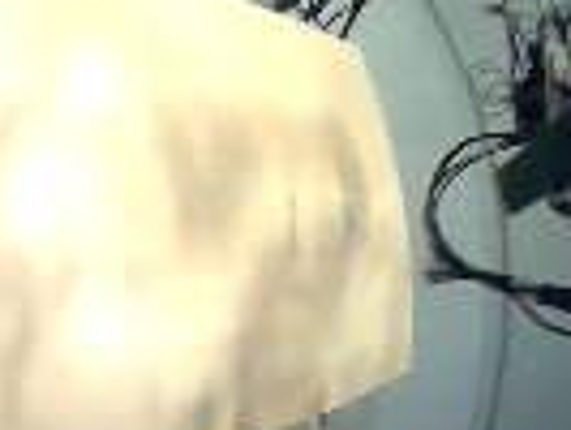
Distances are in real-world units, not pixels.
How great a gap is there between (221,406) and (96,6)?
0.621m

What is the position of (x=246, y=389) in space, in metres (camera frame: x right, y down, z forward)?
(-0.033, 0.243, 0.447)

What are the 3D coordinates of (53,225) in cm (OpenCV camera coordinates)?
(-24.7, 1.1, 29.3)

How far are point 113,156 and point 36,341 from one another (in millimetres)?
249

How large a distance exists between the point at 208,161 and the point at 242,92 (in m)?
0.157

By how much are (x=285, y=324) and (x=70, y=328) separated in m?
0.321

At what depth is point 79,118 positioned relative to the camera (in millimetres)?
339

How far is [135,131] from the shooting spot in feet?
1.284

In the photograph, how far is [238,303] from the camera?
1.492ft

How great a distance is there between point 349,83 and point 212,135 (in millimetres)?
463

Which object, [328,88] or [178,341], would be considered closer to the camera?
[178,341]

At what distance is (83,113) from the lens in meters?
0.344

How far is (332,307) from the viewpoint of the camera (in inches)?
23.47

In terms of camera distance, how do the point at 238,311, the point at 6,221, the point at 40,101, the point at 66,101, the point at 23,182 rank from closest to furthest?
the point at 6,221 → the point at 23,182 → the point at 40,101 → the point at 66,101 → the point at 238,311

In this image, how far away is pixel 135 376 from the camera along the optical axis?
1.096ft

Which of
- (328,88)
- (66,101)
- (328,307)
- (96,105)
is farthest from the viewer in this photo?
(328,88)

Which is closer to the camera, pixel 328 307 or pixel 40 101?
pixel 40 101

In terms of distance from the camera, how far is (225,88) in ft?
1.710

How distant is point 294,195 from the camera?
0.571 m

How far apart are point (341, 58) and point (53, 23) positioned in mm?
667

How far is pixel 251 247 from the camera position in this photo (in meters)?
0.486

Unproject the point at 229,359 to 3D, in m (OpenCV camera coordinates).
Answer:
(-0.061, 0.194, 0.432)

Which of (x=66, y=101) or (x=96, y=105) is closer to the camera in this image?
(x=66, y=101)
